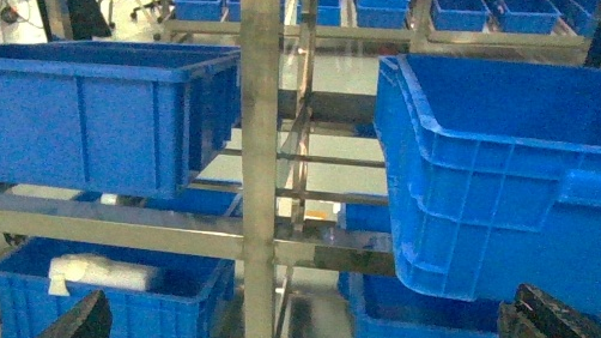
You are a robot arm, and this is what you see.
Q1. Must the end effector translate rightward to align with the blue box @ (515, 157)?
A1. yes

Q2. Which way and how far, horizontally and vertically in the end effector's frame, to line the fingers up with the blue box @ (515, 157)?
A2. Move the gripper 7.4 inches to the right and 4.2 inches down.

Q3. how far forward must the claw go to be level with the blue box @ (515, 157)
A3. It's 10.5 inches.

